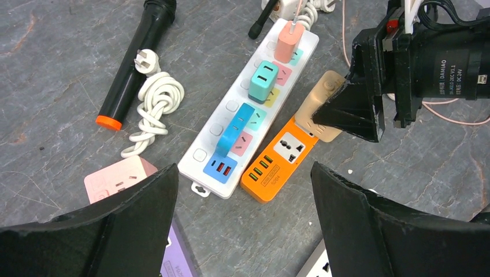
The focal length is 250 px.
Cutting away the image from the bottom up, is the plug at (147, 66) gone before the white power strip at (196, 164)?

no

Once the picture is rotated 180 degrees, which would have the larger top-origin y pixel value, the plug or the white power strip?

the plug

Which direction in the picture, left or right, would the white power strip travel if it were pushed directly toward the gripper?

right

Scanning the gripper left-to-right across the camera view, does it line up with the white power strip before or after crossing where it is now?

before

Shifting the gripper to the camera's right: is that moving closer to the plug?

no

